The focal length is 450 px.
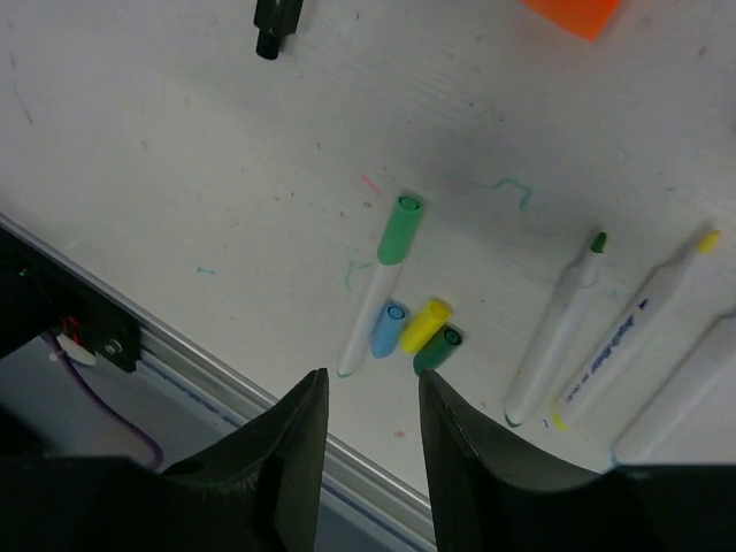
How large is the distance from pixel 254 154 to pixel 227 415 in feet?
0.794

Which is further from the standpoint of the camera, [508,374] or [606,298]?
[508,374]

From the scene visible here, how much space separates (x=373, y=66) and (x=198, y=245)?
0.160 metres

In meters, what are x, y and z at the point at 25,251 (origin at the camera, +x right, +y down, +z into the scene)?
(-0.284, -0.026, 0.361)

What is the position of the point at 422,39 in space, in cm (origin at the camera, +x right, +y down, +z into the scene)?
(1.6, -8.4, 15.4)

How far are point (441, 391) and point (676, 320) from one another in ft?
0.365

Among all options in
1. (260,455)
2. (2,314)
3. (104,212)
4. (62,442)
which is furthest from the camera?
(62,442)

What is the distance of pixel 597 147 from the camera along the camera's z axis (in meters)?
0.149

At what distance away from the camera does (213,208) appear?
248mm

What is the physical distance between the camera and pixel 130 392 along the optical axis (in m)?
0.438

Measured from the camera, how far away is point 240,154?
218 mm

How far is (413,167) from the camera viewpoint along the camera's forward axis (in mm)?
182

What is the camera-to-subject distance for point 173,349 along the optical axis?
0.356m

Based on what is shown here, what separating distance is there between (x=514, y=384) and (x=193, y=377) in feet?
0.860

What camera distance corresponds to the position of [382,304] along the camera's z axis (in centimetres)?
23.1

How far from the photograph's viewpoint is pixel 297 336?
27.8 centimetres

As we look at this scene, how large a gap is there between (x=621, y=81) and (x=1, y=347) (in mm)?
424

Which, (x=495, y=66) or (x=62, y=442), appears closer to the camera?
(x=495, y=66)

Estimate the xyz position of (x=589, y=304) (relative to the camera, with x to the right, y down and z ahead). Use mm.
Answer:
(84, 8, 178)

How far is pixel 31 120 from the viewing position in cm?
27.6

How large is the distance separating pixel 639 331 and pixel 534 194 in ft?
0.217

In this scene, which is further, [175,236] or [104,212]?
[104,212]

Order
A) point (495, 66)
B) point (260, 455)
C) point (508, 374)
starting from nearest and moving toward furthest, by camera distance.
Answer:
point (260, 455), point (495, 66), point (508, 374)
